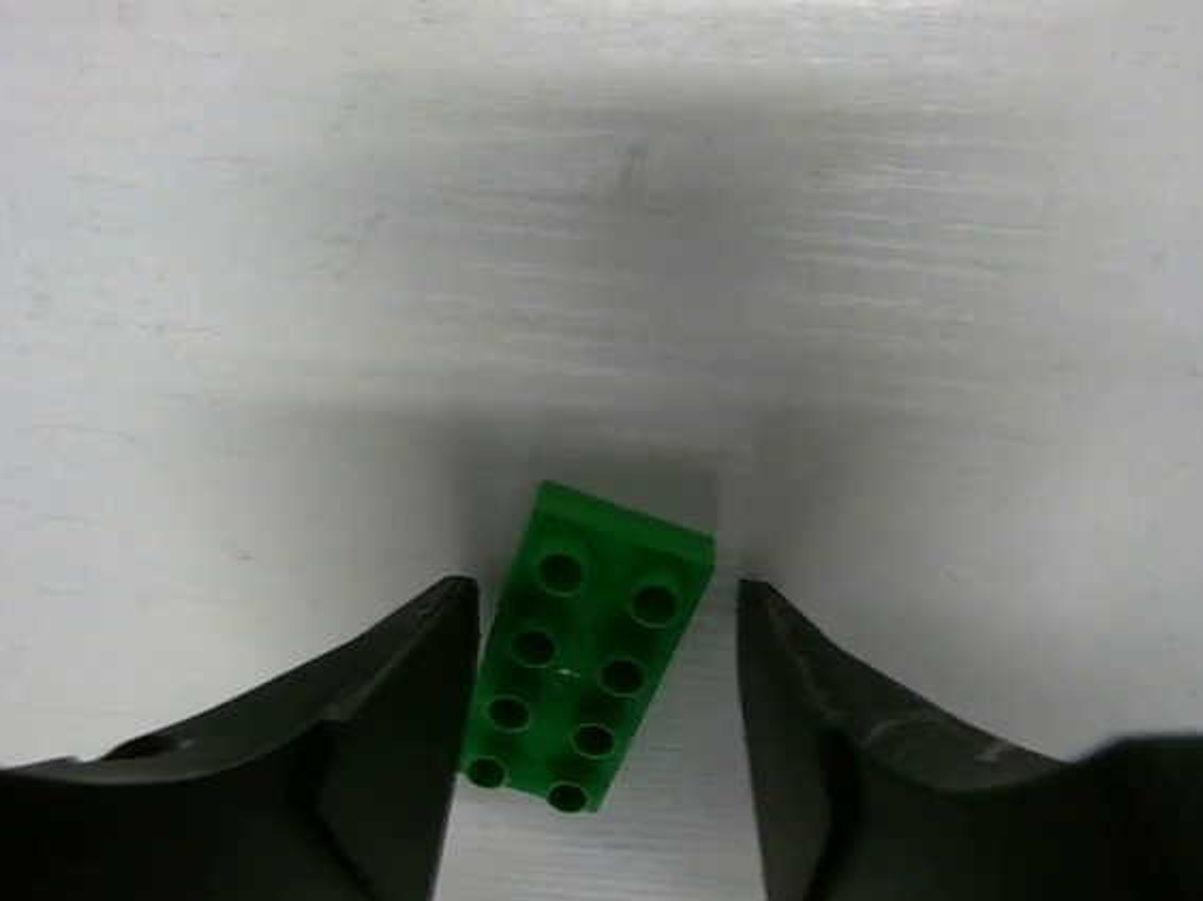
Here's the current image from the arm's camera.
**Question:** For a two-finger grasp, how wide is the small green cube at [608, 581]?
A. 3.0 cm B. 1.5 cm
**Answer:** A

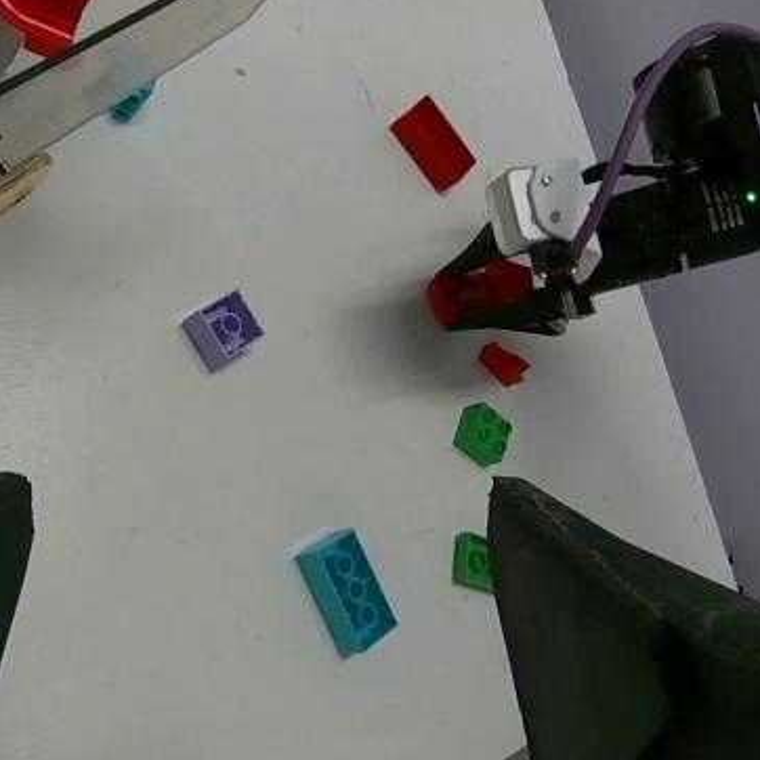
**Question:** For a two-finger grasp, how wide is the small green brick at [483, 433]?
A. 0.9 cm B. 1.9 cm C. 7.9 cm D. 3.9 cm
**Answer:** D

